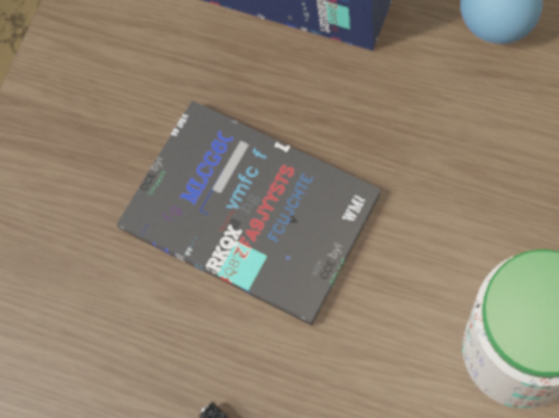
distance camera the surface at x=357, y=209
A) 15.2 in
B) 69.0 in
C) 32.4 in

C

Calculate the distance from the surface at x=170, y=246 to the surface at x=357, y=209.
A) 2.6 in
B) 1.2 in
C) 5.8 in

C

Give me the direct distance from the surface at x=445, y=317 to the surface at x=462, y=284.
A) 1.7 in
B) 1.2 in
C) 2.5 in

B

Quick check: how far is the surface at x=268, y=16 from the surface at x=444, y=3?
A) 5.9 in
B) 8.7 in
C) 4.0 in

A

Depth reading at the surface at x=354, y=177?
A) 69.2 in
B) 32.8 in
C) 47.6 in
D) 100.6 in

B

Estimate the distance from the camera to the surface at x=268, y=16.
A) 34.9 in
B) 23.7 in
C) 51.4 in

A

Can you tell how far the surface at x=170, y=246 is from the camera?
A) 21.4 in
B) 76.0 in
C) 32.7 in
D) 49.8 in

C

What's the depth to the surface at x=445, y=317?
A) 31.7 in
B) 21.3 in
C) 14.3 in

A

